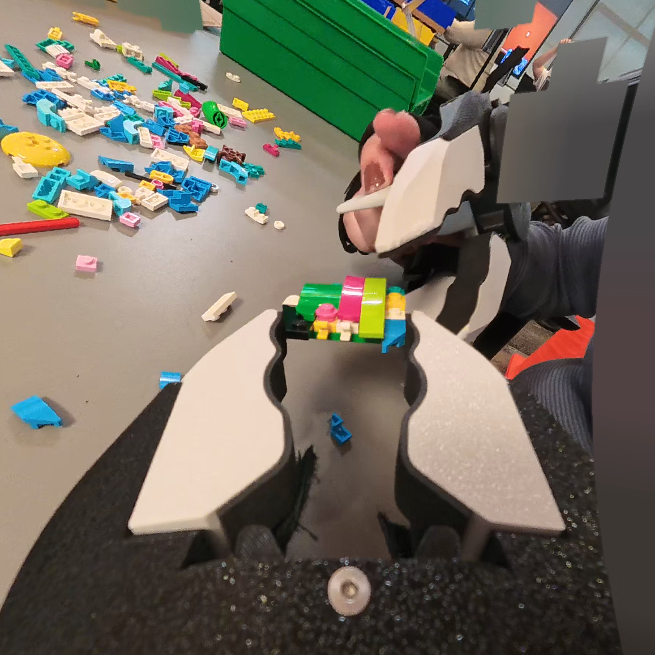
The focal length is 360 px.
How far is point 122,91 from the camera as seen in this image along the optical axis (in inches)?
12.81

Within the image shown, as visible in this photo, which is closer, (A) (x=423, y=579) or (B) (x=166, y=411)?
(A) (x=423, y=579)

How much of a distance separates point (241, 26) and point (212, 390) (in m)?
0.591

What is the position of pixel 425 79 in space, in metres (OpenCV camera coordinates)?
(0.168, -0.412, 0.611)

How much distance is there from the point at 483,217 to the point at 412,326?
11.7 centimetres

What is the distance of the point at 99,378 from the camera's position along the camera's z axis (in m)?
0.156

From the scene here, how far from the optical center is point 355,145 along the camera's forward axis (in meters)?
0.523

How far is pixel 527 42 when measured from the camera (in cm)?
418.2

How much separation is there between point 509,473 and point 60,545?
0.259 ft

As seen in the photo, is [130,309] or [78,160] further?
[78,160]

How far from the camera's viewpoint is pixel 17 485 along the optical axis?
122 millimetres

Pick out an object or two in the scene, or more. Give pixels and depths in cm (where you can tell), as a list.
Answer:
- green bin (315, 32): 47.2 cm
- grey table (55, 492)
- small lego assembly (348, 311): 12.5 cm

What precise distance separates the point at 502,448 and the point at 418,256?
156 millimetres

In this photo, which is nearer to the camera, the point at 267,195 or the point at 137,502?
the point at 137,502

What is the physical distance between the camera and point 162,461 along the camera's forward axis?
0.238ft

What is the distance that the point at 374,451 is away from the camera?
0.611 feet

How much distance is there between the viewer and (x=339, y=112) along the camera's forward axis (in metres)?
0.519

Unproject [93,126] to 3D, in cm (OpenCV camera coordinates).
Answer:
(-16.4, -14.1, 27.0)
